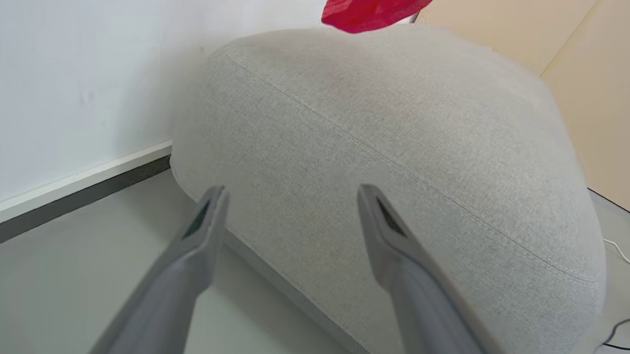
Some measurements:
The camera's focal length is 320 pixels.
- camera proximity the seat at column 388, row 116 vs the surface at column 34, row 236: The seat at column 388, row 116.
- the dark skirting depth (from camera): 39 cm.
